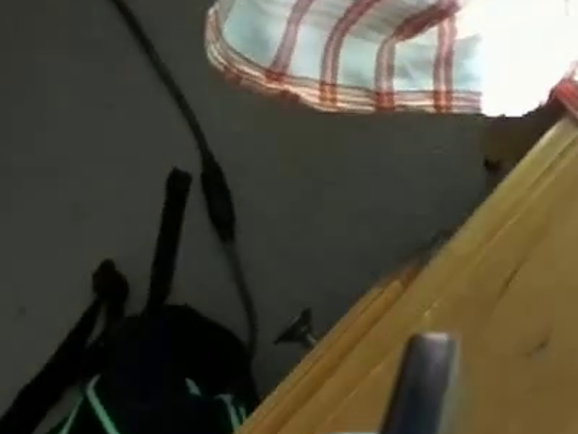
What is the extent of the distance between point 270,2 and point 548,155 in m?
0.138

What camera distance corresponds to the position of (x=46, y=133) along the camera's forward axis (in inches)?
55.62

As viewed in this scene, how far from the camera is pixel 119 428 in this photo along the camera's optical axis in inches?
41.91

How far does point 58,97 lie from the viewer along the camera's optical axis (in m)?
1.400

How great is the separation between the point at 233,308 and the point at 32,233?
26.9 centimetres

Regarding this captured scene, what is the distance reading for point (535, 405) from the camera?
48.6cm

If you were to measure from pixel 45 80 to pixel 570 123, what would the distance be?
1025 millimetres

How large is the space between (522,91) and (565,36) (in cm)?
3.4

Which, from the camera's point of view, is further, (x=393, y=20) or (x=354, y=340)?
(x=354, y=340)

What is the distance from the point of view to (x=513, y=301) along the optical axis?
0.482 metres

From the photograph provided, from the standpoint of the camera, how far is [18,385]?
4.888 ft

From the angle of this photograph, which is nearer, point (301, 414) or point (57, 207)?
point (301, 414)

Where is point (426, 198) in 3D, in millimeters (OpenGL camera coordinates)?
(165, 23, -1279)

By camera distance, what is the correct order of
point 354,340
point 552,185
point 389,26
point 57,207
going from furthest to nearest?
point 57,207 > point 354,340 > point 389,26 > point 552,185

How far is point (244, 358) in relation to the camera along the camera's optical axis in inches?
53.04

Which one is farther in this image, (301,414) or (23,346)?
(23,346)

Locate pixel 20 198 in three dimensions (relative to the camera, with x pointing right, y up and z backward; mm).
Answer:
(-322, 21, -1440)

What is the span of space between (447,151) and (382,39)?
0.769 m

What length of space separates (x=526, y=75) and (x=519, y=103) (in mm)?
15

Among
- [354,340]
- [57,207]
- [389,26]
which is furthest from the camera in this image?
[57,207]

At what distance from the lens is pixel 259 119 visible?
1.326 meters

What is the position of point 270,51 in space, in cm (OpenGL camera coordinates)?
(-0.6, 7.3, -48.8)

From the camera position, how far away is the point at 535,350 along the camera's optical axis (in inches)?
18.97
